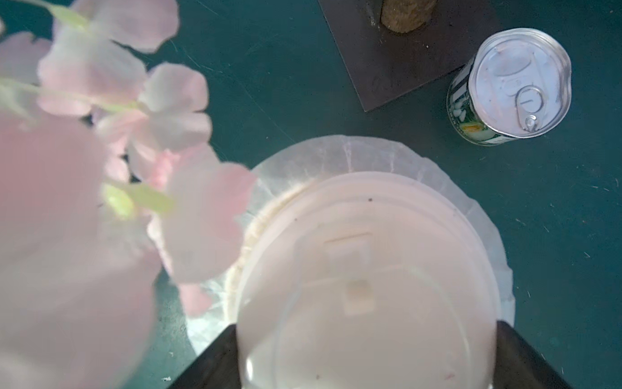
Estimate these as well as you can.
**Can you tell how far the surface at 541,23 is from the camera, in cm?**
Roughly 24.6 cm.

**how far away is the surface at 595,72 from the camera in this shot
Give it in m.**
Roughly 0.239 m.

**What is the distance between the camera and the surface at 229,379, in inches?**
Roughly 3.7 in.

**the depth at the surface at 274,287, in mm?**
Roughly 92 mm.

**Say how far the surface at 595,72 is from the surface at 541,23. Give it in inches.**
Roughly 2.6 in.

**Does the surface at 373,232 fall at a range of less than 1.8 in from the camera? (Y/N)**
N.

